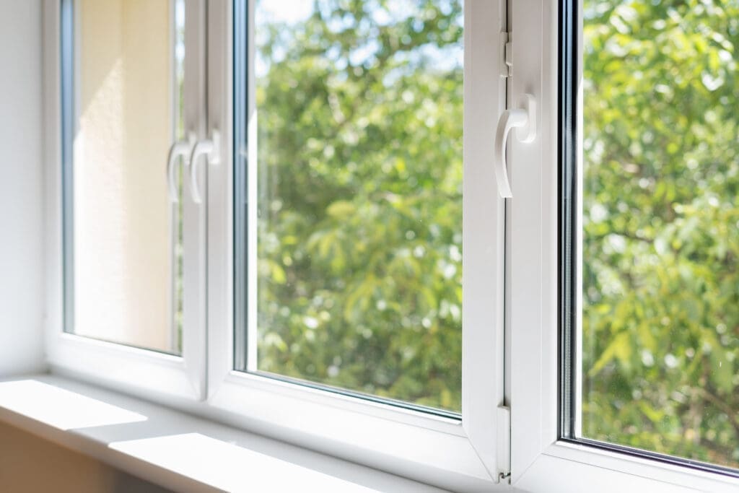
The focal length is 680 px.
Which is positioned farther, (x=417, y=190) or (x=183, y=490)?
(x=417, y=190)

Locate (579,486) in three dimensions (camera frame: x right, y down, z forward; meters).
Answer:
(0.24, 0.28, 0.78)

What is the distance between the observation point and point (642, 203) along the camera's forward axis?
3.22 ft

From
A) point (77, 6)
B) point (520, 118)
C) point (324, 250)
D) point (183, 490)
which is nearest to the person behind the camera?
point (520, 118)

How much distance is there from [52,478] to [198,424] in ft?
0.95

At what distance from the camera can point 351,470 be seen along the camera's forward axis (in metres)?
0.97

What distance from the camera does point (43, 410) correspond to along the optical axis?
50.8 inches

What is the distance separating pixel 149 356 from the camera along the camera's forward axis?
137 cm

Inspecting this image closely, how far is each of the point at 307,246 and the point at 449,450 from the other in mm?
945

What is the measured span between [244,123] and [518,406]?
2.32 feet

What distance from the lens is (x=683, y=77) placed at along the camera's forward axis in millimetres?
960

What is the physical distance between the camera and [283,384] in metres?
1.13

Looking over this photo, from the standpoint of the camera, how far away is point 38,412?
1273mm

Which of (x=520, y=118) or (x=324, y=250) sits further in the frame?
(x=324, y=250)

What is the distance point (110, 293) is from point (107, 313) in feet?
0.15

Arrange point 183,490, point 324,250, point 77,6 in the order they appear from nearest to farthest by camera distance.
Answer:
point 183,490
point 77,6
point 324,250

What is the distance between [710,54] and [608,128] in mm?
162

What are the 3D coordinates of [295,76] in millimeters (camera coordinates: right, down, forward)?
(-197, -452, 1804)

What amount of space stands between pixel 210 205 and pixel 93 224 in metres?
0.47

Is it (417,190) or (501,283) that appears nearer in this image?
(501,283)

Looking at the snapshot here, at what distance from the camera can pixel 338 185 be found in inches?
73.9

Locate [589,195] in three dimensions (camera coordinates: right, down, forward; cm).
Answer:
(29, -7, 88)

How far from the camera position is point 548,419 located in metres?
0.82
